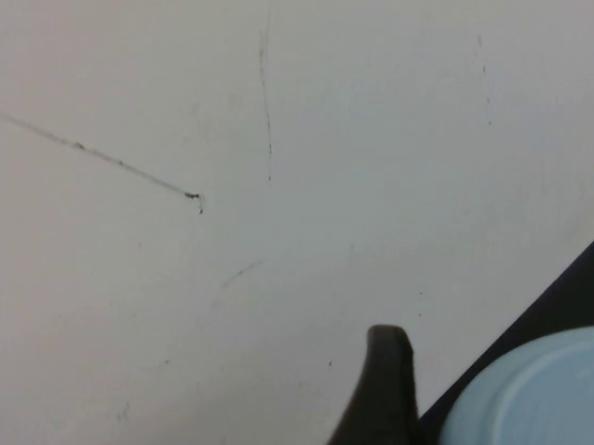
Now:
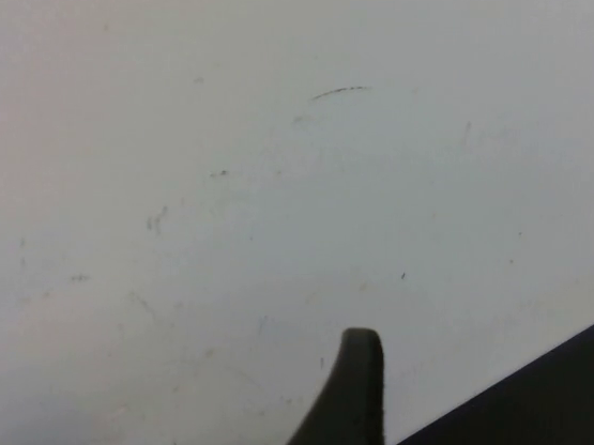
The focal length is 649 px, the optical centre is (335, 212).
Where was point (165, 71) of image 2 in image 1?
[105, 327]
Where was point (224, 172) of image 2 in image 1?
[165, 369]
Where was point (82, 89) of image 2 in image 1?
[48, 366]
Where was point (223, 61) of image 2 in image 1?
[146, 300]
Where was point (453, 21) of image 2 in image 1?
[319, 190]
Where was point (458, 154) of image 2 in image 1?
[351, 271]
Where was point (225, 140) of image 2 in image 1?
[161, 349]
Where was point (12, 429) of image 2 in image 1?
out of view
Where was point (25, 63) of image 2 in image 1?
[4, 369]
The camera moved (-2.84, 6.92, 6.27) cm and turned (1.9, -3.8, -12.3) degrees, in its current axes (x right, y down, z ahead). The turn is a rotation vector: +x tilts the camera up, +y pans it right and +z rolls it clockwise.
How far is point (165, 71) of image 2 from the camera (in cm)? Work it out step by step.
Match in image 1: (105, 327)
Lens distortion: small
Without the rotation = (105, 327) rotated by (-1.9, 3.8, 12.3) degrees = (130, 300)
Disparity in y = 300 - 71 = 229 px
Pixels from centre = 300 - 212 = 88 px
Depth = (focal length × move down - pixels from centre × move ahead) / disparity = (649 × 6.92 - 88 × 6.27) / 229 = (4491.08 - 551.76) / 229 = 3939.32 / 229 = 17.2 cm
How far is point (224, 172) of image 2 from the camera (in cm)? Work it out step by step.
Match in image 1: (165, 369)
Lens distortion: small
Without the rotation = (165, 369) rotated by (-1.9, 3.8, 12.3) degrees = (178, 354)
Disparity in y = 354 - 172 = 182 px
Pixels from centre = 354 - 212 = 142 px
Depth = (focal length × move down - pixels from centre × move ahead) / disparity = (649 × 6.92 - 142 × 6.27) / 182 = (4491.08 - 890.34) / 182 = 3600.74 / 182 = 19.8 cm
